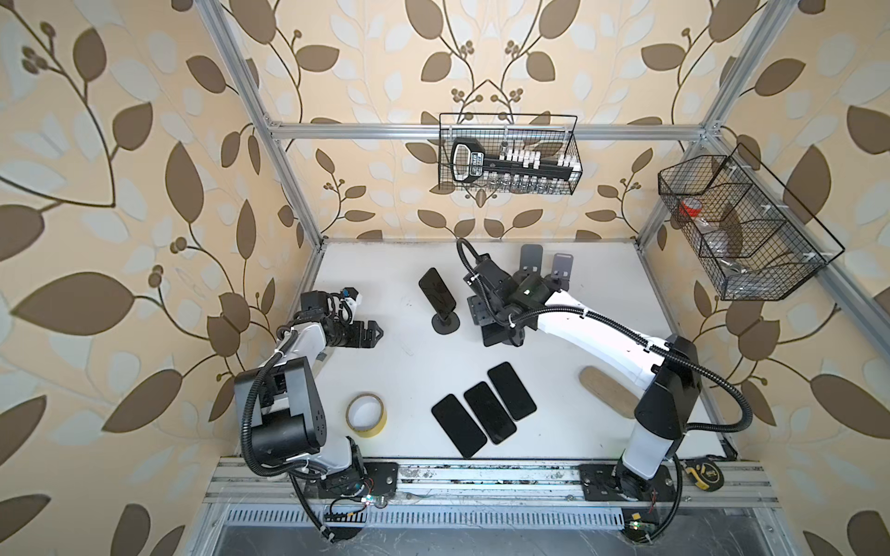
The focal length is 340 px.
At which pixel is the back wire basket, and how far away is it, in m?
(535, 154), 0.825 m
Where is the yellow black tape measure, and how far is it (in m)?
(709, 476), 0.736 m
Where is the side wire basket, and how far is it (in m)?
(756, 243), 0.743 m
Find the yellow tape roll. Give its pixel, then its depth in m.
(367, 433), 0.830 m
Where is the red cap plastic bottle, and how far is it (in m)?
(690, 207), 0.891 m
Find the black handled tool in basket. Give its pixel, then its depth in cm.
(470, 161), 85.6 cm
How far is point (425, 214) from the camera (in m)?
1.179
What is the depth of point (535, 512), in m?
0.721
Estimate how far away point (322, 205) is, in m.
1.154
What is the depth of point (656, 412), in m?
0.466
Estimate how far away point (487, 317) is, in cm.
72.6
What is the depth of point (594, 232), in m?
1.241
